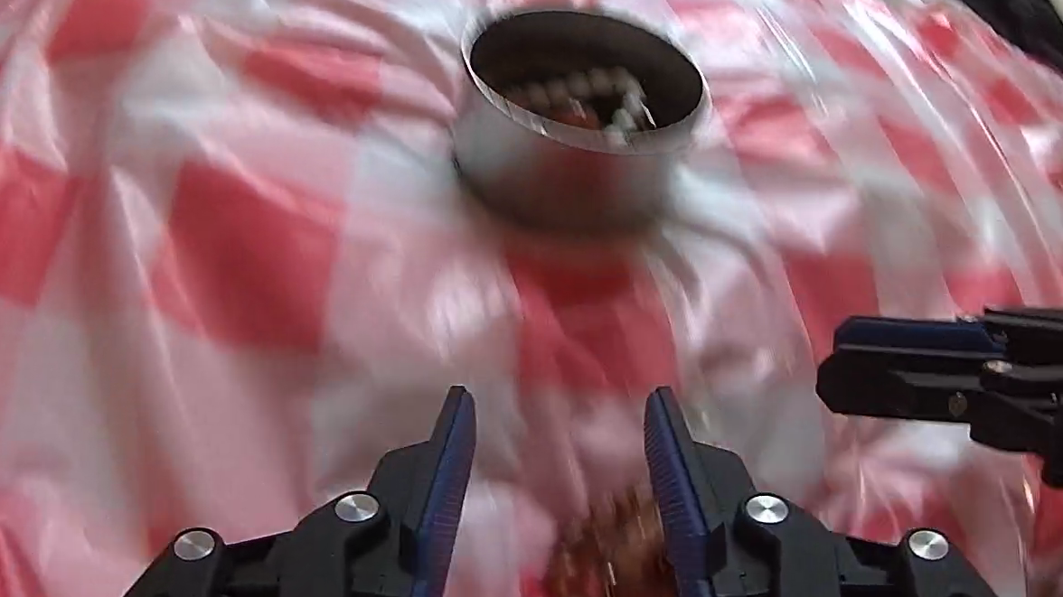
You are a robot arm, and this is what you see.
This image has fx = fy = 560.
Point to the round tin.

(578, 145)

